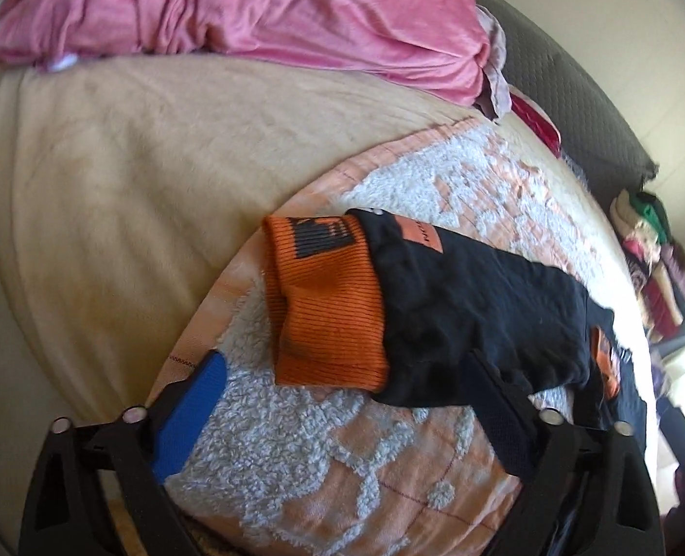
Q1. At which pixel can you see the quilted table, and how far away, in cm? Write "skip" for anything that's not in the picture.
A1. skip

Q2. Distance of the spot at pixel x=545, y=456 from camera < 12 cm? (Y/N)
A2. Y

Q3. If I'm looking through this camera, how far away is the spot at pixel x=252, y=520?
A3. about 9.0 cm

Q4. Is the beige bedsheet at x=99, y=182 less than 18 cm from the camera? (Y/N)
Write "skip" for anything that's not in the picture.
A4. Y

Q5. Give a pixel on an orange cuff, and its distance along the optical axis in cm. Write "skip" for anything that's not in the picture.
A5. x=327, y=304, 11.9 cm

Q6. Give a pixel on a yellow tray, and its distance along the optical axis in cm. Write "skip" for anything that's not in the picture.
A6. skip

